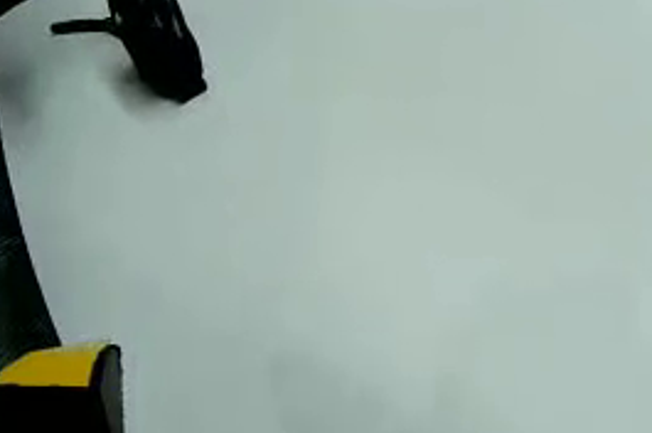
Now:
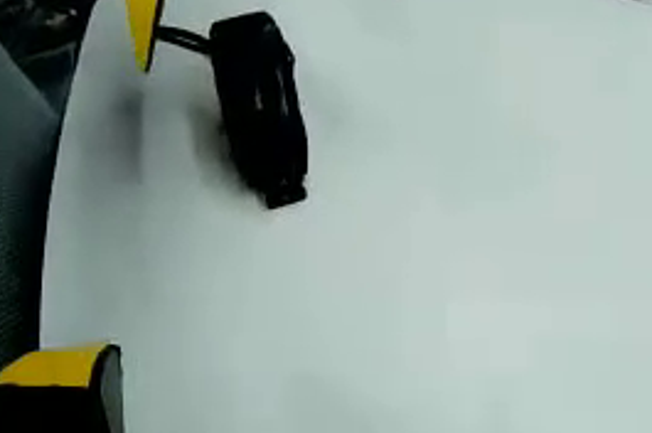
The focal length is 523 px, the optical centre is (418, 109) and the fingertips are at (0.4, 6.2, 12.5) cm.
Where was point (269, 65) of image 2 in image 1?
out of view
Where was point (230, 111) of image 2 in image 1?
[136, 43]
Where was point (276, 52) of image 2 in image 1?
out of view
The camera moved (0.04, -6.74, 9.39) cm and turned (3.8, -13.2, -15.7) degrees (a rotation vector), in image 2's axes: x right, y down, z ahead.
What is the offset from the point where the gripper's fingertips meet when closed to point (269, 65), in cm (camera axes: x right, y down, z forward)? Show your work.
In image 1: out of view, so can't triangulate
Depth by eye ≈ 27.3 cm
Right of the camera ≈ -8.0 cm
Down from the camera ≈ -2.4 cm
From the fingertips = (right, down, depth) - fingertips = (-8.0, -2.4, 27.3) - (0.4, 6.2, 12.5) = (-8.4, -8.6, 14.8) cm
Would the fingertips close on that exact spot? no
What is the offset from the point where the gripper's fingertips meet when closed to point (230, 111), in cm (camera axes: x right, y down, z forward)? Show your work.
In image 1: (136, 43)
Lens distortion: too large to triangulate
Depth by eye ≈ 27.7 cm
Right of the camera ≈ -10.4 cm
Down from the camera ≈ 0.1 cm
From the fingertips = (right, down, depth) - fingertips = (-10.4, 0.1, 27.7) - (0.4, 6.2, 12.5) = (-10.8, -6.1, 15.2) cm
Would the fingertips close on that exact spot? no
